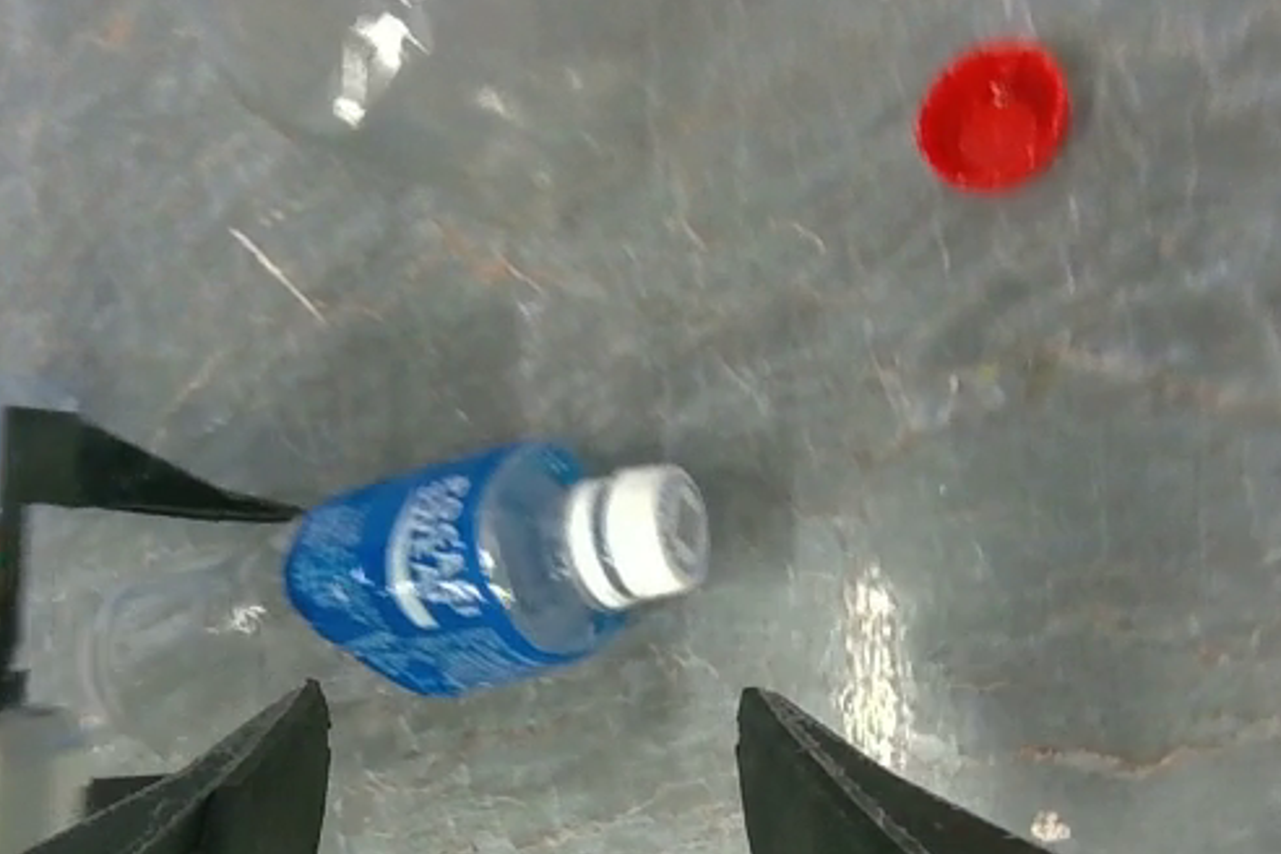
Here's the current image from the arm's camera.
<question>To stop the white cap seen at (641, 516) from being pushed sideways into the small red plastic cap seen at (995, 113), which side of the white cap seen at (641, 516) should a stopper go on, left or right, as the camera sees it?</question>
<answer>right</answer>
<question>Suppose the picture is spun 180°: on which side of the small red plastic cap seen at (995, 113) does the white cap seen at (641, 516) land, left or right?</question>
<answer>right</answer>
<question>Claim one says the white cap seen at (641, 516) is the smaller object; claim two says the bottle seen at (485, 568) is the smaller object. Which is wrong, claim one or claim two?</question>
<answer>claim two</answer>
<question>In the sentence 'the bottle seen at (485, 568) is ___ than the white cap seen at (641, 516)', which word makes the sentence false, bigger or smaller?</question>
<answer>smaller</answer>
